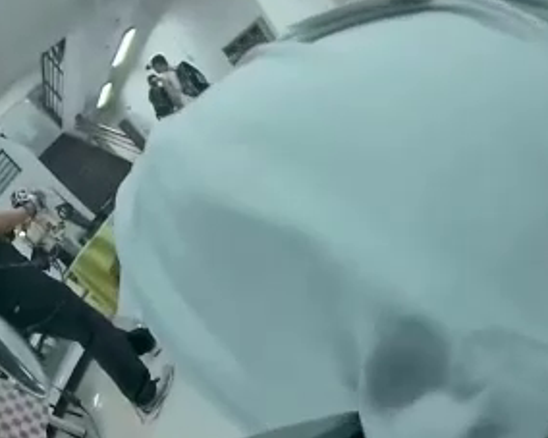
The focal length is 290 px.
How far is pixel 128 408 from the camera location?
1.70 m

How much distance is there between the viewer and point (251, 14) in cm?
366.4

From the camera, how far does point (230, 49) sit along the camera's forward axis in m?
4.25

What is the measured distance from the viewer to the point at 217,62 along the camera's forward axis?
459.1 cm

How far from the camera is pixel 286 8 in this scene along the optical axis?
3733 mm

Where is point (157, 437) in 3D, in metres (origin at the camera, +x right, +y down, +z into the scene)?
(-0.689, 1.067, 1.313)

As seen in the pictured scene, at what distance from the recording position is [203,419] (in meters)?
1.17

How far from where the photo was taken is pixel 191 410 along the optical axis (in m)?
1.26

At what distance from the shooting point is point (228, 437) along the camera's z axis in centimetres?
101.1

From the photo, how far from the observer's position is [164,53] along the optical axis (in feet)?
16.77
